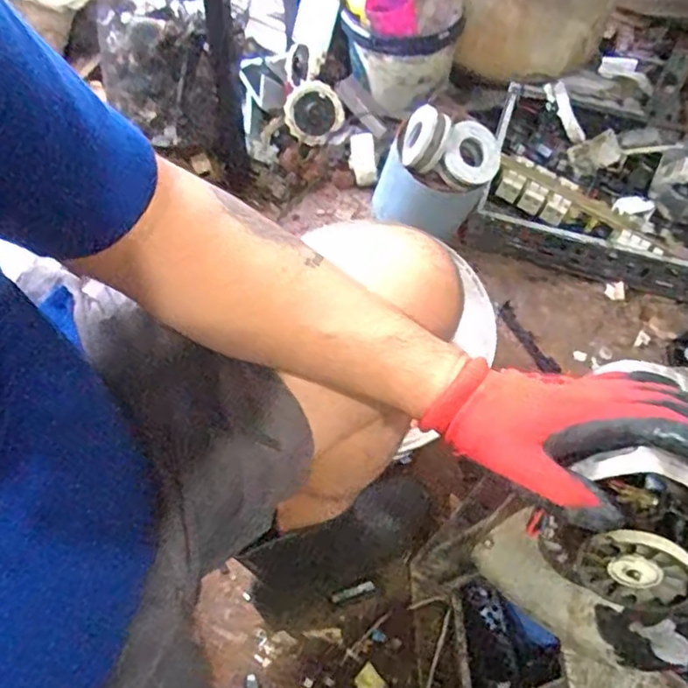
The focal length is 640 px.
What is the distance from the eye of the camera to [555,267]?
1.089 metres

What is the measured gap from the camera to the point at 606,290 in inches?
42.50

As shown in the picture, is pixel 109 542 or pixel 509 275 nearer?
pixel 109 542

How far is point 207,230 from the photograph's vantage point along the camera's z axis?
1.322 ft

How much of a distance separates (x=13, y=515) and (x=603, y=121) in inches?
45.01

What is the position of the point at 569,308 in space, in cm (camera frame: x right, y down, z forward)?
(38.3, -6.0, 107.8)

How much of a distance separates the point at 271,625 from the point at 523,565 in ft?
1.465

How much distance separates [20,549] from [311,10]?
3.566 ft

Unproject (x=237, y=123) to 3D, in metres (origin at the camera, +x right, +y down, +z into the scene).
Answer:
(-0.188, -0.390, 1.125)

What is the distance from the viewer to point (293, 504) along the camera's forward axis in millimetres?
658

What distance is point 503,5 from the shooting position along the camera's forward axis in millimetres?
1142

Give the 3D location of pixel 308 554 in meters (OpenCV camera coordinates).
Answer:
(-0.046, 0.276, 0.832)

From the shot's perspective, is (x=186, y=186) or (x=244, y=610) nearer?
(x=186, y=186)

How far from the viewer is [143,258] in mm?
405

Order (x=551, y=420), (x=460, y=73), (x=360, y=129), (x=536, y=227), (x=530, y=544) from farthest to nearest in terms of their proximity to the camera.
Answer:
(x=460, y=73) → (x=360, y=129) → (x=536, y=227) → (x=530, y=544) → (x=551, y=420)

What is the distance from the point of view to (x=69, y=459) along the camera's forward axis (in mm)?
428

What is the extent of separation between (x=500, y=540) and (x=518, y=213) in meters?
0.751

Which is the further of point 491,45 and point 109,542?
point 491,45

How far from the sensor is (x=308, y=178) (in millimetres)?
1195

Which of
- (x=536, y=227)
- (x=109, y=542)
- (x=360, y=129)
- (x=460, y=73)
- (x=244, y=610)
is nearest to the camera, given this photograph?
(x=109, y=542)

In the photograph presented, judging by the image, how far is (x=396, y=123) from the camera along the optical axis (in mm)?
1202

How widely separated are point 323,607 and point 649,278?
737mm

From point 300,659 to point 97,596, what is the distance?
17.62 inches
